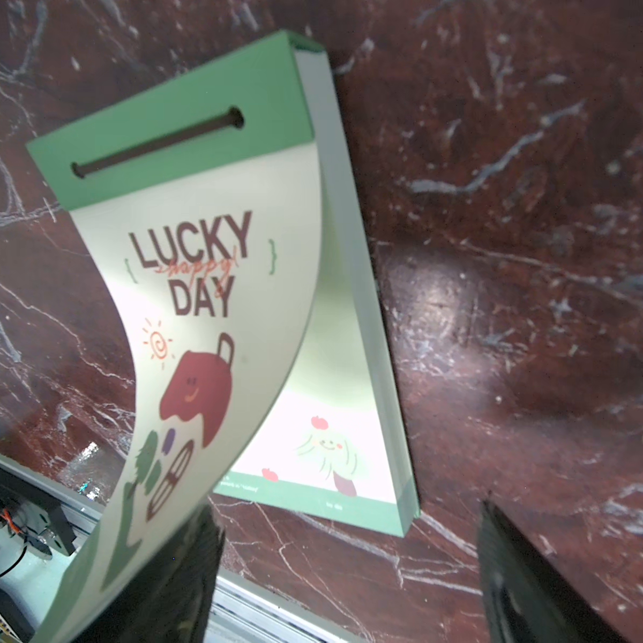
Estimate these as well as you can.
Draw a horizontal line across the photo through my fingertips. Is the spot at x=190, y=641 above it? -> No.
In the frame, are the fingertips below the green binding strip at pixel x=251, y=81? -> Yes.
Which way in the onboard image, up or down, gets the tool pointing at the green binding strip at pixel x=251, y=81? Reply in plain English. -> Per the wrist feed, pointing the jaws at the green binding strip at pixel x=251, y=81 needs a move up.
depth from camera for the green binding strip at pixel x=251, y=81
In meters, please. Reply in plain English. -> The green binding strip at pixel x=251, y=81 has a depth from the camera of 0.07 m.
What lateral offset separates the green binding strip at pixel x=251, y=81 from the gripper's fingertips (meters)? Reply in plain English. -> The lateral offset of the green binding strip at pixel x=251, y=81 from the gripper fingertips is 0.02 m left.
